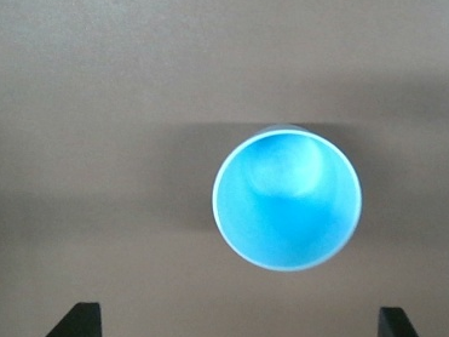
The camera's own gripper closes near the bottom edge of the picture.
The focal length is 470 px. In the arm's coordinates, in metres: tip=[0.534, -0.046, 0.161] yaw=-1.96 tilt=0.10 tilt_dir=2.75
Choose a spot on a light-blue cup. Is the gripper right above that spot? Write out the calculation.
Light-blue cup: at (286, 190)
Going straight down, the gripper lands at: (253, 214)
Gap right in the image ≈ 0.021 m
Gap up in the image ≈ 0.006 m
Image right, in the arm's axes = (cos(yaw), sin(yaw)) = (cos(-1.96), sin(-1.96)) = (-0.379, -0.925)
Image up, in the arm's axes = (-sin(yaw), cos(yaw)) = (0.925, -0.379)
Move = gap right × image right + gap up × image up = 0.021 × (-0.379, -0.925) + 0.006 × (0.925, -0.379) = (-0.002, -0.022) m
Target = tip + move = (0.534, -0.046) + (-0.002, -0.022) = (0.532, -0.068) m
Length of the move = √((-0.002)² + (-0.022)²) = 0.022 m
Lined up (within 0.02 m)? 0.022 ≥ 0.02, so no
